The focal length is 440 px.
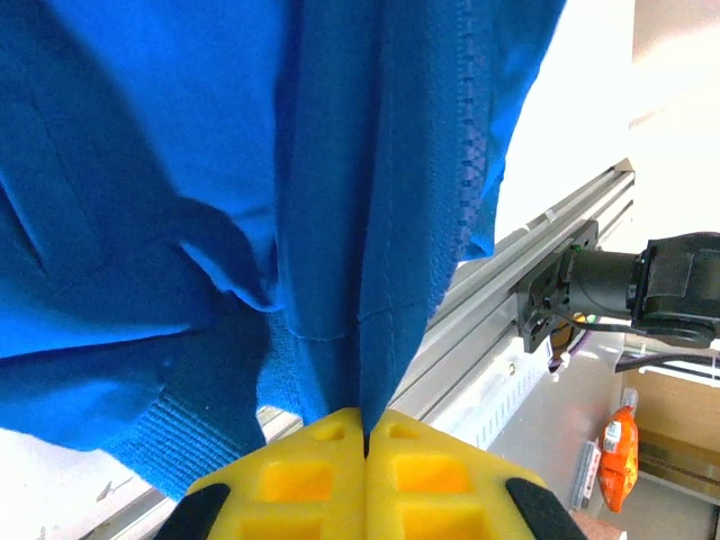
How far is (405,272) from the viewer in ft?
0.316

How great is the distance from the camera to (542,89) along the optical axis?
35.6 cm

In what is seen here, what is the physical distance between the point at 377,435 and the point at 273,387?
64 mm

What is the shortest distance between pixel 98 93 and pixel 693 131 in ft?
2.313

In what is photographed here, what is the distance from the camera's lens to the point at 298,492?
0.073m

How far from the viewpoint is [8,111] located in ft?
0.287

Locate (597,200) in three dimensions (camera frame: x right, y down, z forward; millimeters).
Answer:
(281, -81, 520)

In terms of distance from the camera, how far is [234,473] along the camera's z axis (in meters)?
0.068

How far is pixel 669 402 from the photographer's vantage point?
2.904 feet

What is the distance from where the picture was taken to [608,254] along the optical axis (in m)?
0.404

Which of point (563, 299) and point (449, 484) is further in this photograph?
point (563, 299)

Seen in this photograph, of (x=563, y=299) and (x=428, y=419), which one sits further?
(x=563, y=299)

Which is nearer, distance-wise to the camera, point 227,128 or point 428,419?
point 227,128

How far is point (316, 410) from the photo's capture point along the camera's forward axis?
105mm

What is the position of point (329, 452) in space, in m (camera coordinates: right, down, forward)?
(-0.005, 0.031, 0.073)

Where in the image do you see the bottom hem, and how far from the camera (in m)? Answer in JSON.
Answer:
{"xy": [169, 434], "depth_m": 0.111}

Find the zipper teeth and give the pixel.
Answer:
[467,146]

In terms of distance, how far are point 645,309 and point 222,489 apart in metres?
0.391

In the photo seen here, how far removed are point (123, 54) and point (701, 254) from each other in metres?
0.400
